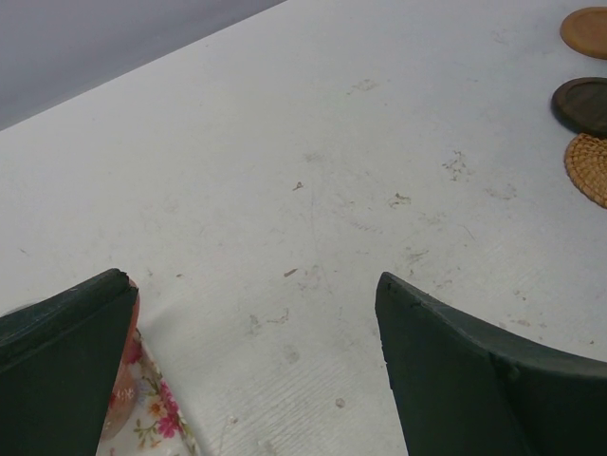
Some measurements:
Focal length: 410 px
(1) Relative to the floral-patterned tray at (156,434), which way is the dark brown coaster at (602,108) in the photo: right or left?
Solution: right
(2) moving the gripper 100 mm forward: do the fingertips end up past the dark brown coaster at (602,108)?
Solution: nope
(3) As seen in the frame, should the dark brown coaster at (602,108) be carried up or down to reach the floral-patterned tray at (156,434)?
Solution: down
